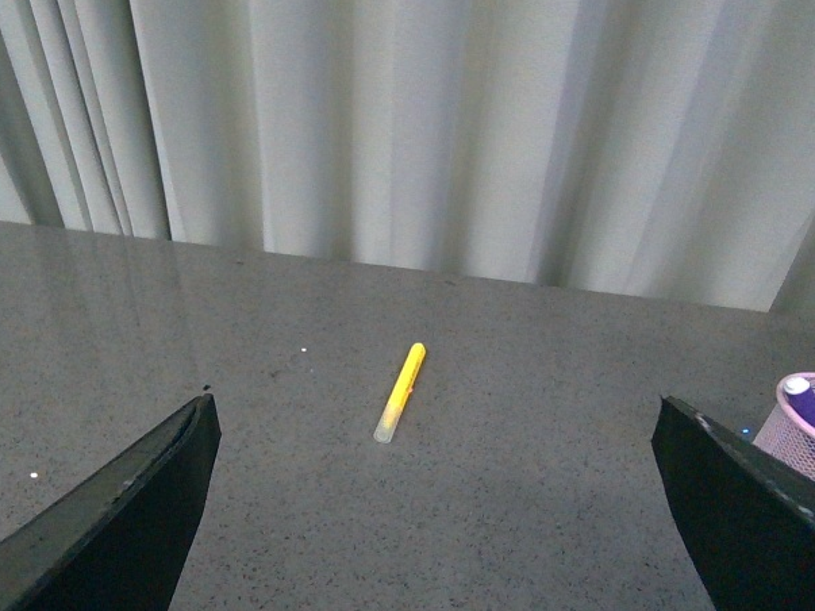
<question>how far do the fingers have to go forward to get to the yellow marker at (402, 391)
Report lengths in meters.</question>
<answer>I'd say 0.309m.</answer>
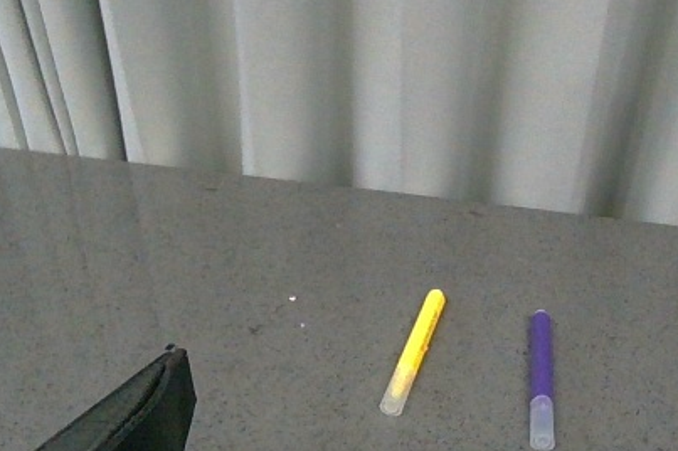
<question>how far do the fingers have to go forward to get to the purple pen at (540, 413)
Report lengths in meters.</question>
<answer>I'd say 0.252m.</answer>
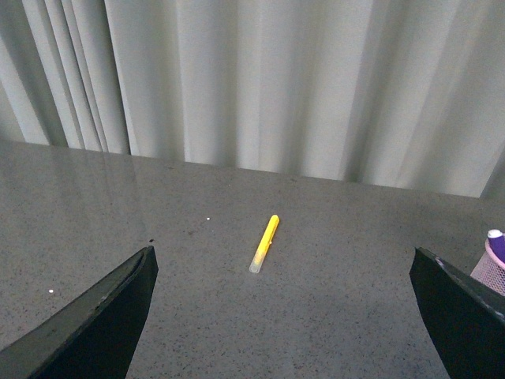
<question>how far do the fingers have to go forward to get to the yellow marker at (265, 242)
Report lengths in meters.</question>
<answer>I'd say 0.312m.</answer>
